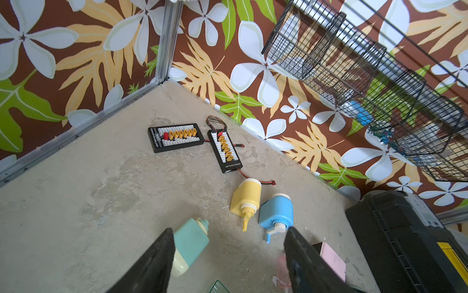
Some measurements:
L/R of the blue sharpener at <277, 213> w.r.t. gripper	Right
lateral correction for the yellow sharpener at <246, 200>	Right
fingertip approach distance the yellow sharpener at <246, 200>	8.4 inches
lens-to-blue sharpener at <277, 213> distance	15.2 inches
